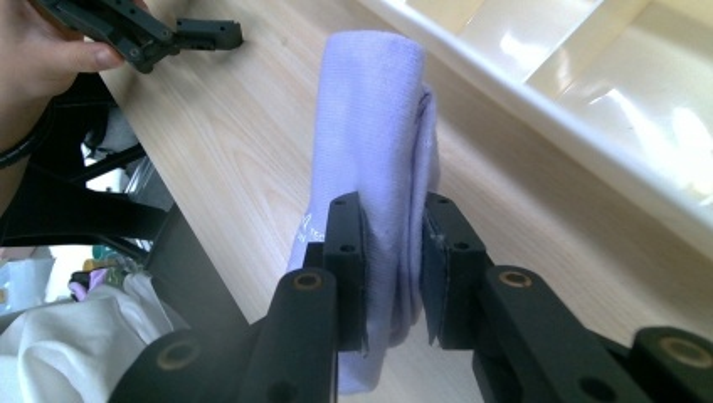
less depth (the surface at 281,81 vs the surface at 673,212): the surface at 673,212
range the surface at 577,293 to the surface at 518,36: 0.11 metres
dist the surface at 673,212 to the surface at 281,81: 0.21 metres
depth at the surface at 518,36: 0.16 metres
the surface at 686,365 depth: 0.05 metres
